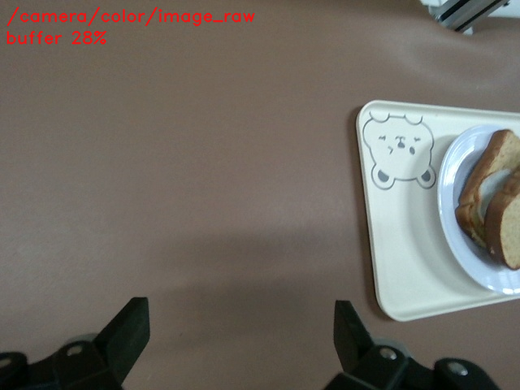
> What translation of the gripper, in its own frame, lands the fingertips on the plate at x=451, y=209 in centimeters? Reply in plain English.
The fingertips need to go 25.6 centimeters right, 2.7 centimeters up and 24.7 centimeters forward.
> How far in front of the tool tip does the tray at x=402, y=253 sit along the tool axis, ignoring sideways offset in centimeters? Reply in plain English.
22.0 centimeters along the approach axis.
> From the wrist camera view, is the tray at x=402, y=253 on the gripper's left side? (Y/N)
N
